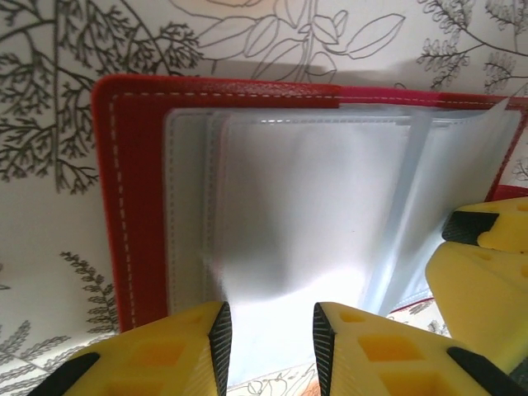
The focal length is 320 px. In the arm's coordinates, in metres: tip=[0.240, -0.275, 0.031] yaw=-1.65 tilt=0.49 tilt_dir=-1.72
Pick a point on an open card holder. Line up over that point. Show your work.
Open card holder: pixel (132, 206)
Spot straight below the gripper: (256, 291)
Gap right in the picture: about -0.030 m
Gap up in the picture: about 0.038 m
Picture right, in the arm's axes = (cos(yaw), sin(yaw)) = (cos(-1.65), sin(-1.65)) = (-0.079, -0.997)
Picture up, in the arm's axes = (-sin(yaw), cos(yaw)) = (0.997, -0.079)
Move = gap right * picture right + gap up * picture up = -0.030 * (-0.079, -0.997) + 0.038 * (0.997, -0.079) = (0.040, 0.027) m
Target = tip + move = (0.240, -0.275) + (0.040, 0.027) = (0.280, -0.248) m
Length of the move = sqrt(0.040^2 + 0.027^2) = 0.048 m
Lined up before the move (within 0.02 m)? 0.048 >= 0.02, so no
